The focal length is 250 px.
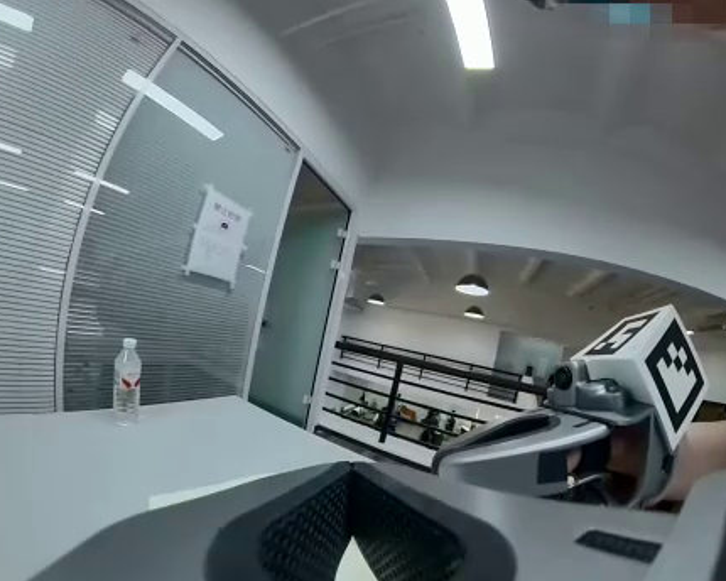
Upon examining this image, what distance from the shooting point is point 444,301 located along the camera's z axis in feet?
16.876

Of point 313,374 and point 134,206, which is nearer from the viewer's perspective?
point 134,206

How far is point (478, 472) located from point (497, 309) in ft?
18.422

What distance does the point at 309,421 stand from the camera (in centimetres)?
227.3

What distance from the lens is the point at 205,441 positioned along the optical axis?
0.502 m

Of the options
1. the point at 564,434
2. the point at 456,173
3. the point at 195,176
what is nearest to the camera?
the point at 564,434

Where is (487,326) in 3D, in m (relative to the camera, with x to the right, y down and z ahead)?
(2.597, 0.696, 5.037)

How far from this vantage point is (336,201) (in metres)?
2.445

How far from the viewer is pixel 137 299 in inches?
36.61

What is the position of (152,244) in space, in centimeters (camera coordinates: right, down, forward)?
(-95.3, -25.1, 98.3)

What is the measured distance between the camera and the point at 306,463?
532 mm

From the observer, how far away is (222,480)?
14.87 inches

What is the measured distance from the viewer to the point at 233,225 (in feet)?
4.527

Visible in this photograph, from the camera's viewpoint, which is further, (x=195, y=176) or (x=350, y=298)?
(x=350, y=298)

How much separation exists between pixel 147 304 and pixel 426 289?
4877mm

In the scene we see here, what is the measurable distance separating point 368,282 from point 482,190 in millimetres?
3560

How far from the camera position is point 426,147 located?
266.7 centimetres

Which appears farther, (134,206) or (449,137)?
(449,137)

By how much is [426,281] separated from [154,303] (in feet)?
16.033

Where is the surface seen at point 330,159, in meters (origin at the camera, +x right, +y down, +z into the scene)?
(-0.275, -1.147, 2.161)

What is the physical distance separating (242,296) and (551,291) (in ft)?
18.614

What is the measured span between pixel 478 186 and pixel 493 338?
3.650m

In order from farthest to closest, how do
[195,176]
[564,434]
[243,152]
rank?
[243,152] → [195,176] → [564,434]
